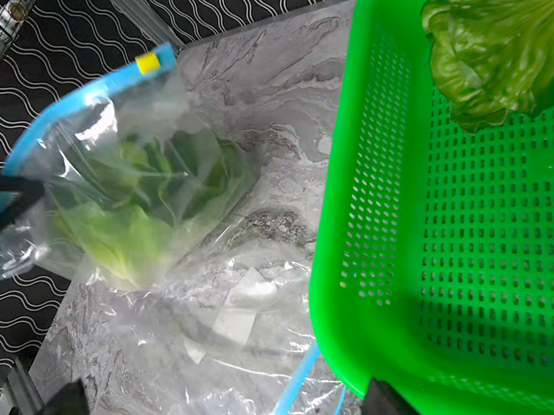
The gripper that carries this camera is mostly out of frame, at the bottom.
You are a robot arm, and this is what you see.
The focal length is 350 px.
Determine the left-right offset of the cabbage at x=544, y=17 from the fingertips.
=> Right 19.3 centimeters
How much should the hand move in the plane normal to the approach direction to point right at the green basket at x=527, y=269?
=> Right 21.3 centimeters, down 6.1 centimeters
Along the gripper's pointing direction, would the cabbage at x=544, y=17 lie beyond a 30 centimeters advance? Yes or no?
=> No
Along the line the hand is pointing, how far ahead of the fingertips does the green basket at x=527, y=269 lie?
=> 14.3 centimeters
